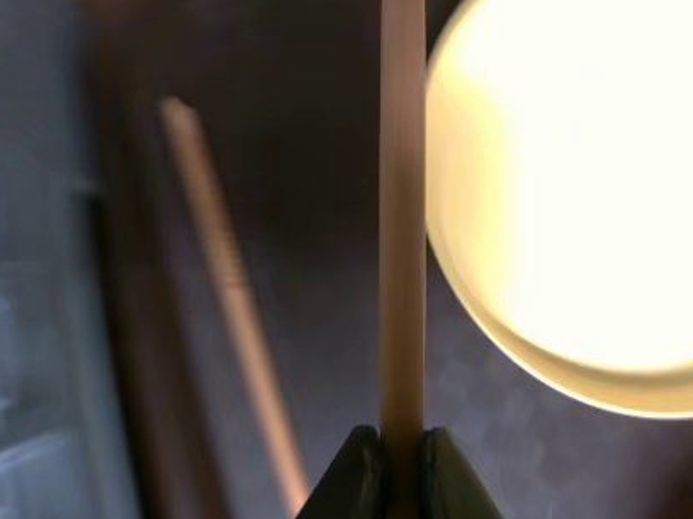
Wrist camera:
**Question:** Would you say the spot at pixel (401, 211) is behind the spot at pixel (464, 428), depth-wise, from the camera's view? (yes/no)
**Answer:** no

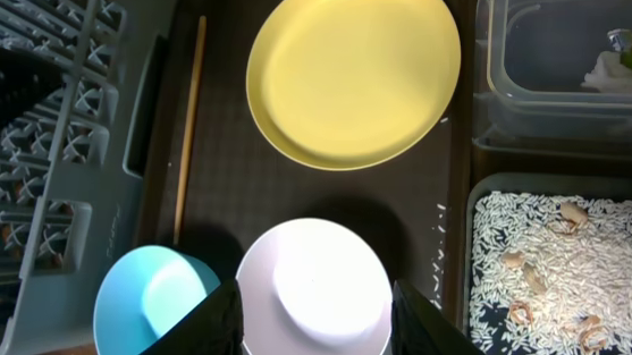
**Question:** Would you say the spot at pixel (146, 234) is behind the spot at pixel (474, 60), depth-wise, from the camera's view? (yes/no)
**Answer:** yes

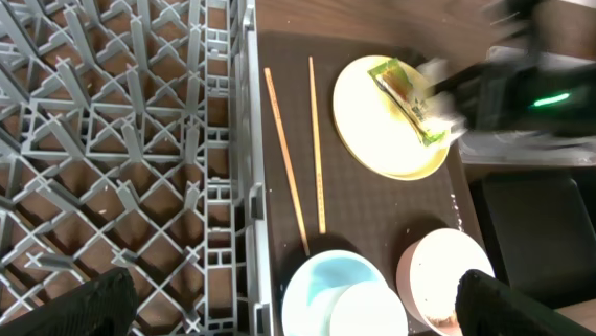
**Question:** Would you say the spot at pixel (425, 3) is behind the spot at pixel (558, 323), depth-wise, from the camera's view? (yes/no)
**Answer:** yes

